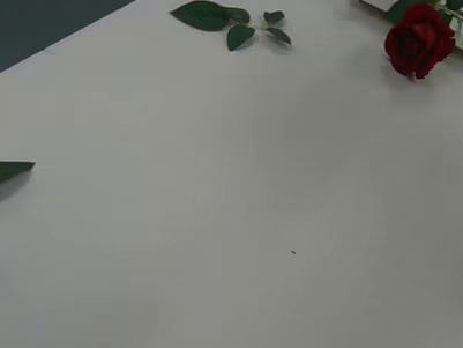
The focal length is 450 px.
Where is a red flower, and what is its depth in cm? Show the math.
Pixel: (422, 38)
Endpoints: (400, 22), (436, 63)
Apparent size = sqrt((436 - 400)^2 + (63 - 22)^2) = 55 px
Physical size: about 7.2 cm
Depth = focal length * physical size / apparent size = 450 * 7.2 / 55 = 58.9 cm
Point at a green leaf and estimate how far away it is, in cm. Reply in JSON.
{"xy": [237, 36], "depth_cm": 58.4}
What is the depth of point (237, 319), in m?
0.379
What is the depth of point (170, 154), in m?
0.459
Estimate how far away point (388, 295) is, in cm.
42.8
